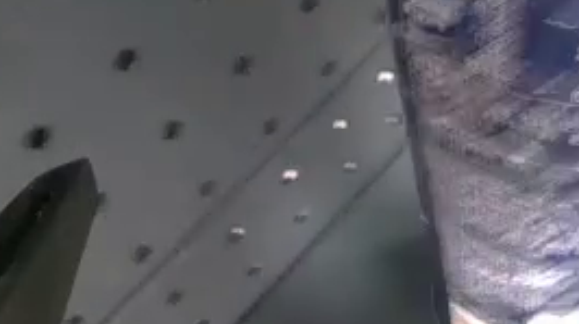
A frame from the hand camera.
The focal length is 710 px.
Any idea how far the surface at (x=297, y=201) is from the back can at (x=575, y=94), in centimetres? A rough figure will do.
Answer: The distance from the surface at (x=297, y=201) to the back can at (x=575, y=94) is 13 centimetres.
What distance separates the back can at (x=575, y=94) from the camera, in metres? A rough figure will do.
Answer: The back can at (x=575, y=94) appears at a camera distance of 0.11 metres.
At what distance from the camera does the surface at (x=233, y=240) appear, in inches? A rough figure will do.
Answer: The surface at (x=233, y=240) is at a depth of 8 inches.
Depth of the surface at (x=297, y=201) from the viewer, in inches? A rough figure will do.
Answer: Relative to the camera, the surface at (x=297, y=201) sits at a depth of 9 inches.
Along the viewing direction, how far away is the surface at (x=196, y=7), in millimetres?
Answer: The distance between the lens and the surface at (x=196, y=7) is 160 millimetres.
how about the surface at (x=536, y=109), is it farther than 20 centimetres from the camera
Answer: no
